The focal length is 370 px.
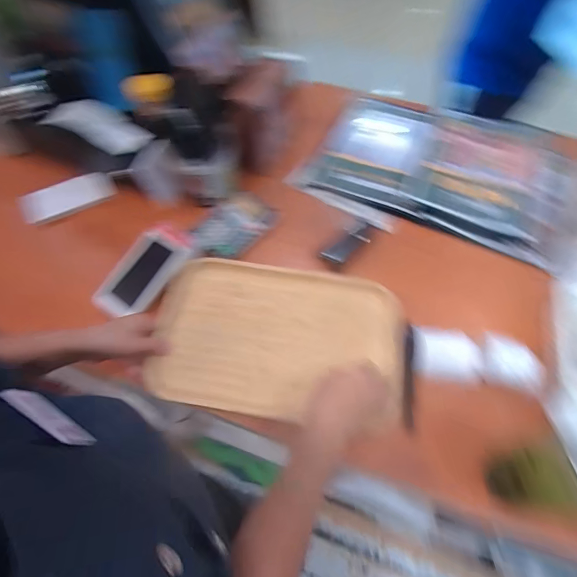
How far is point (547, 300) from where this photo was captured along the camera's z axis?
1.844 ft

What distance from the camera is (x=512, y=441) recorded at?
0.447 m

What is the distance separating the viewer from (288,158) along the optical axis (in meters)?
0.790

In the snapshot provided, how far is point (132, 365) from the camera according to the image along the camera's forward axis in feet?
1.733

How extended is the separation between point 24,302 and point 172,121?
45.8cm

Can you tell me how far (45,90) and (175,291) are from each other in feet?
1.495

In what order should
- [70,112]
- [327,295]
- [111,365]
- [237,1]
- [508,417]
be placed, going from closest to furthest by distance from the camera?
[508,417], [111,365], [327,295], [70,112], [237,1]

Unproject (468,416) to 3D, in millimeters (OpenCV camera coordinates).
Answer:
(235, 167, 483)

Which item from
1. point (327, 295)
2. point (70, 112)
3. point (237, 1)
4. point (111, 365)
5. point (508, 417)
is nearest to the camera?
point (508, 417)

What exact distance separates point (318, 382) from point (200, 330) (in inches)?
7.56

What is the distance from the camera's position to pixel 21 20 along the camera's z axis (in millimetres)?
642

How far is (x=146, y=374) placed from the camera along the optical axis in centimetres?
51.2

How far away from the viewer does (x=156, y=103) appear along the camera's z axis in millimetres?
624

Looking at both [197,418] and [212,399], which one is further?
[197,418]

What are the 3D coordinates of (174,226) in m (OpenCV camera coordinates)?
(-0.194, -0.106, 0.629)

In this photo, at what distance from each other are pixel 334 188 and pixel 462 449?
0.482m

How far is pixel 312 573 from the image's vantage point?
3.619ft

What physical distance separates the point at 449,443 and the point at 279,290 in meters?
0.317

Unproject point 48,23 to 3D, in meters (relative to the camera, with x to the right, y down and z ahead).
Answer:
(-0.409, -0.452, 0.631)

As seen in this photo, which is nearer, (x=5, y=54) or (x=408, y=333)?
(x=408, y=333)

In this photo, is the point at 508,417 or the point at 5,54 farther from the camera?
the point at 5,54

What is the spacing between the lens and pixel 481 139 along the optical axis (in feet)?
2.538

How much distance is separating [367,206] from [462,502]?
489mm
